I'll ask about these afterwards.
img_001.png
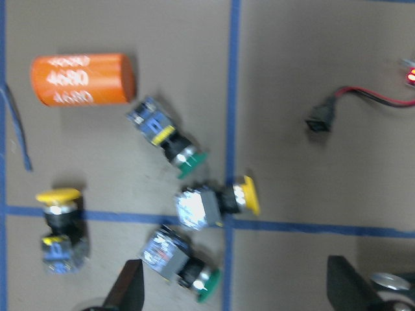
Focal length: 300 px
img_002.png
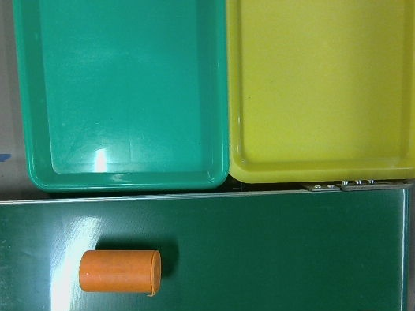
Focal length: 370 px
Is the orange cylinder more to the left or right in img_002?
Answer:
Left.
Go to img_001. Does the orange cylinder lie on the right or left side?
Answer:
Left.
